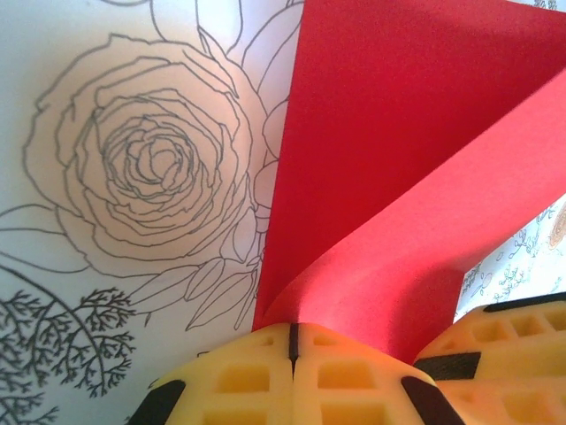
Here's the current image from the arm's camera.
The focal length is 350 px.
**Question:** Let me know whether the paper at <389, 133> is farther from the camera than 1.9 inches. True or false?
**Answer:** true

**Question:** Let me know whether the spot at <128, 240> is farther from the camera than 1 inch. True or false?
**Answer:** true

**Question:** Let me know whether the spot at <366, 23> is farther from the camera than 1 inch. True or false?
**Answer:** true

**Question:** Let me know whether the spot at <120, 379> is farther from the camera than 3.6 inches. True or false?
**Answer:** false

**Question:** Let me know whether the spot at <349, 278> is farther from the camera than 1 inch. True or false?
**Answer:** true

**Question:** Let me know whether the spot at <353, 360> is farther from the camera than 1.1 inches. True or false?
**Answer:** true

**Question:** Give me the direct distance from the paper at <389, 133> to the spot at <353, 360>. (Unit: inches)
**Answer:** 1.8 inches

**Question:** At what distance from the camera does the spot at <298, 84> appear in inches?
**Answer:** 2.7 inches

